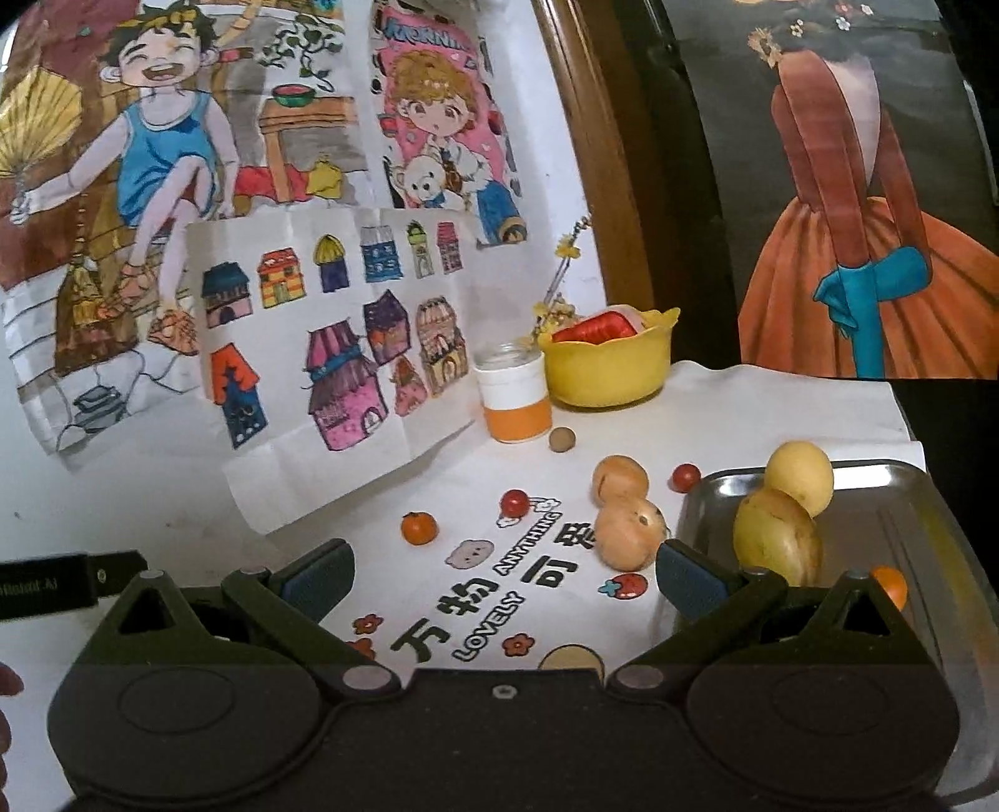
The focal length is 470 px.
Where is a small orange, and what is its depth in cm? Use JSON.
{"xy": [421, 528], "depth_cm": 37.5}
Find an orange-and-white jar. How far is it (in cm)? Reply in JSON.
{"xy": [507, 370], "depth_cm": 51.3}
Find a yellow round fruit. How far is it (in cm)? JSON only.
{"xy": [799, 469], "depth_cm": 26.6}
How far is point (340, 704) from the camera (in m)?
0.049
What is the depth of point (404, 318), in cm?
45.5
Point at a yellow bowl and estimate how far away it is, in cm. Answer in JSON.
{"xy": [619, 370], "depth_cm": 53.8}
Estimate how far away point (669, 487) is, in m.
0.385
